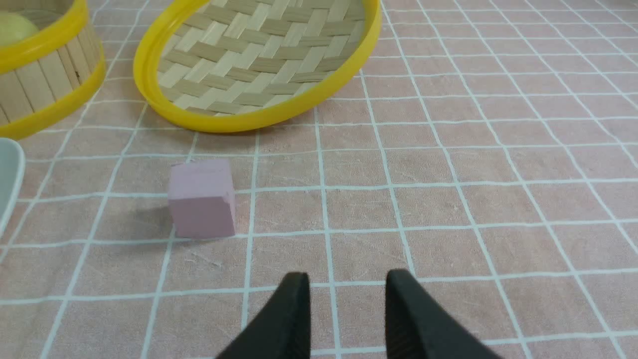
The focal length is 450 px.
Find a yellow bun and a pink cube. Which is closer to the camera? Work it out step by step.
Yellow bun: at (18, 28), depth ≈ 36.4 cm
Pink cube: at (200, 183), depth ≈ 26.8 cm
Comparison: 26.8 < 36.4
Closer to the camera: pink cube
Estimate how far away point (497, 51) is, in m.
0.47
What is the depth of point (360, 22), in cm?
38.2
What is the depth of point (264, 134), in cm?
36.3
